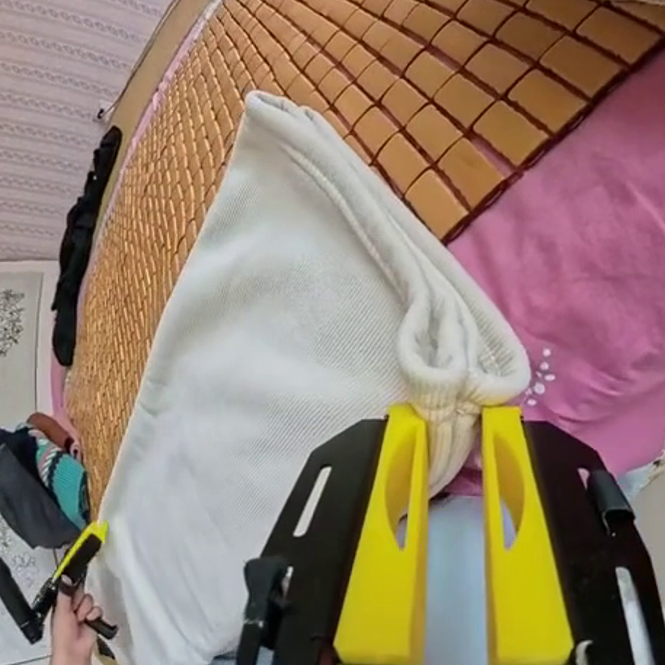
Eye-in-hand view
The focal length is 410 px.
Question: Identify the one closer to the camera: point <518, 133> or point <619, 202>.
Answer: point <619, 202>

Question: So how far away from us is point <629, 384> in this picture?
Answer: 141 mm

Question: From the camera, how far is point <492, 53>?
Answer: 165 mm

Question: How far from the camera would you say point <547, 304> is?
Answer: 139 mm

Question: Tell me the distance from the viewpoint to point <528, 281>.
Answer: 143 mm

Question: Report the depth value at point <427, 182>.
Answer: 183 mm

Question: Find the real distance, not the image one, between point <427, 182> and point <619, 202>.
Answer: 88 mm

